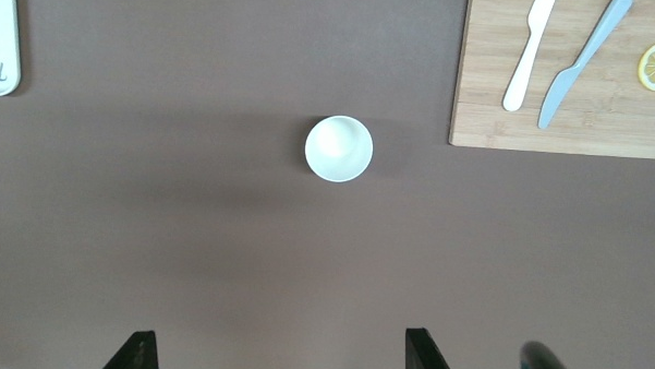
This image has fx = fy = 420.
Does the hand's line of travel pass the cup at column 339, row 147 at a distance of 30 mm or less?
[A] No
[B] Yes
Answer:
A
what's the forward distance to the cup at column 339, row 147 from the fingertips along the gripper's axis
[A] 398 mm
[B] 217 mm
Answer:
A
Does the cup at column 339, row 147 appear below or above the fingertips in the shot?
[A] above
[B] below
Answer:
A
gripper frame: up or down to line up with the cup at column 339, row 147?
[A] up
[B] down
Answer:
A
